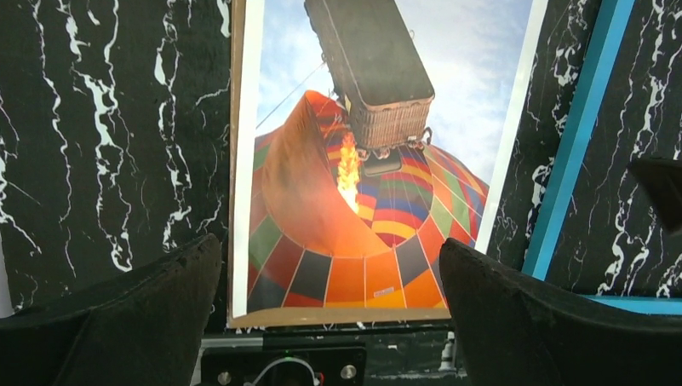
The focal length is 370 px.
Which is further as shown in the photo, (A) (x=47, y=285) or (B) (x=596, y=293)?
(B) (x=596, y=293)

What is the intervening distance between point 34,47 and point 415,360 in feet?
1.739

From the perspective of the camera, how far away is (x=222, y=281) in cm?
39.6

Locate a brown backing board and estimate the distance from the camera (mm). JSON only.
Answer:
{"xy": [338, 315], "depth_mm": 434}

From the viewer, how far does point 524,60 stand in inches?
15.47

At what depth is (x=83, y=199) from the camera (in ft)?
1.138

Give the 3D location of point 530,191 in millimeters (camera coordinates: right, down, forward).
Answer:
(228, -2, 446)

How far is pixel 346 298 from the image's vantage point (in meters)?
0.429

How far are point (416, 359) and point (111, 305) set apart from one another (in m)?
0.478

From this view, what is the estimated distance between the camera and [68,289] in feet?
1.208

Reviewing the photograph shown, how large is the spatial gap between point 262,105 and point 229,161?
0.213 feet

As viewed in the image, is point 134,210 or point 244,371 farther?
point 244,371

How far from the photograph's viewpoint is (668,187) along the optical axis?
0.320 m

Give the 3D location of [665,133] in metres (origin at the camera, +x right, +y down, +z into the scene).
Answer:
(0.405, -0.074, 0.462)

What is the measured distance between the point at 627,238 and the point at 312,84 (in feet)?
1.531

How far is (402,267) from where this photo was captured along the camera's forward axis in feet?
1.419

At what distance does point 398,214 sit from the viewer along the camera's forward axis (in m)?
0.413
